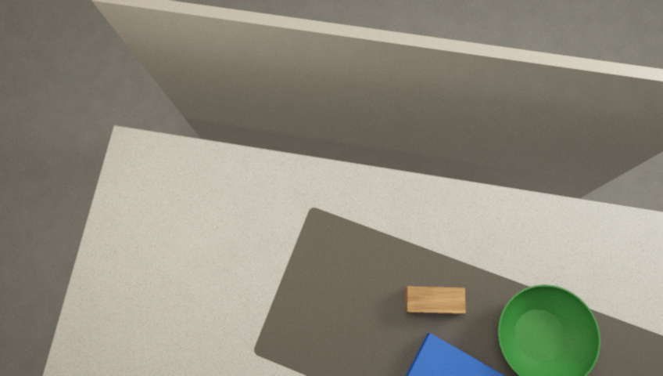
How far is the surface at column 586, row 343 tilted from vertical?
37 degrees
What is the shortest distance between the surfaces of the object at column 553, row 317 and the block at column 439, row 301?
5 cm
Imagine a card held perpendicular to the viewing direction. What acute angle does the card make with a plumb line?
76 degrees
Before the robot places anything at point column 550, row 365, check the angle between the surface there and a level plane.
39 degrees
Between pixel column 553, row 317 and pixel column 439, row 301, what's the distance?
19 cm
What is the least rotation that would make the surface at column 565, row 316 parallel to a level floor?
40 degrees
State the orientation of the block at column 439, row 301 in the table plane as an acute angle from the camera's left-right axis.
2 degrees
